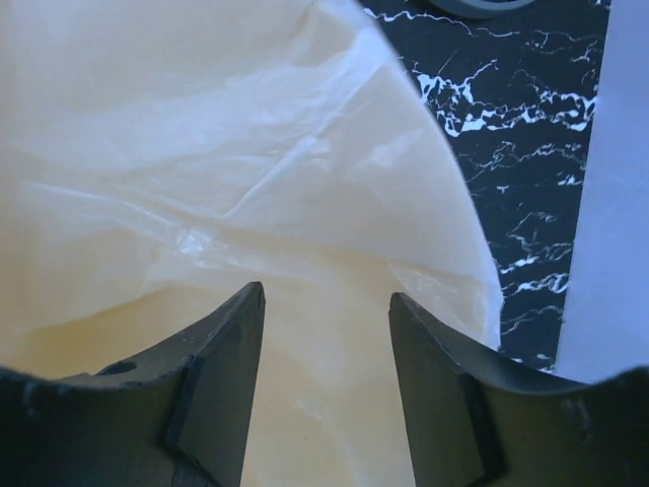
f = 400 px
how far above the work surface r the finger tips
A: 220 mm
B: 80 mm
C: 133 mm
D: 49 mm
A

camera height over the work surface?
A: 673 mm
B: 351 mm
B

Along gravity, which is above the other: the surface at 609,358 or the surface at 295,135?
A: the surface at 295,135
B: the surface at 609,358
B

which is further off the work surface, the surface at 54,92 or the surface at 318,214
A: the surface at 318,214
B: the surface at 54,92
A

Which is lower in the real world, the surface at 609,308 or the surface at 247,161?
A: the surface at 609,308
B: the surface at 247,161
B

